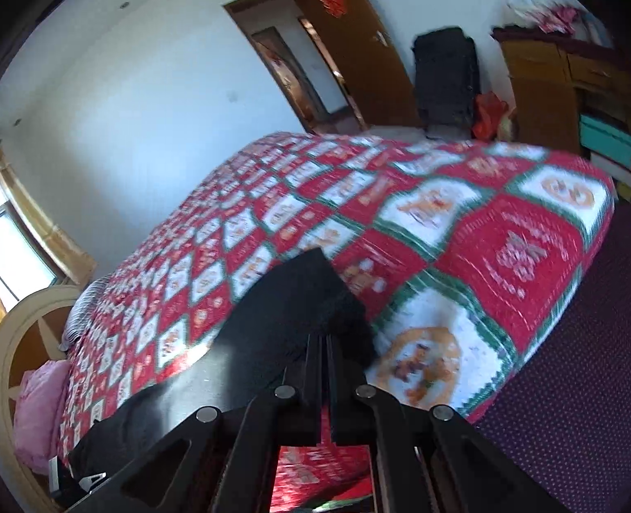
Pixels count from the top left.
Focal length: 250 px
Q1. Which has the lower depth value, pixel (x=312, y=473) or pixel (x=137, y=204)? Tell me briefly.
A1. It looks like pixel (x=312, y=473) is nearer.

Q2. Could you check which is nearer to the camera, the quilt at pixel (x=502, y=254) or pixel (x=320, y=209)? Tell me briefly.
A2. Pretty sure it's the quilt at pixel (x=502, y=254).

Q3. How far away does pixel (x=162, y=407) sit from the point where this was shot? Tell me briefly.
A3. Its depth is about 22.6 centimetres.

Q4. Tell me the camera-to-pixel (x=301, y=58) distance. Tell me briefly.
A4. Somewhere near 320.1 centimetres.

